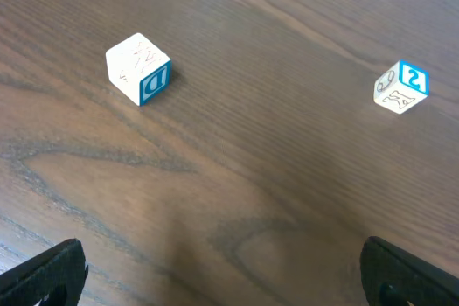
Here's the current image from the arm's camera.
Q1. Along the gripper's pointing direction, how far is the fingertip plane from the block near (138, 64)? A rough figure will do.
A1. 11 cm

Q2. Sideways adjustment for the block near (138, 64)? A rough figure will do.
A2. 5 cm to the left

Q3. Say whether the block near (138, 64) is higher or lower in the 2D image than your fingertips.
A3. higher

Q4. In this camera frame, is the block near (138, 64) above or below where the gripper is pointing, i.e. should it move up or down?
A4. up

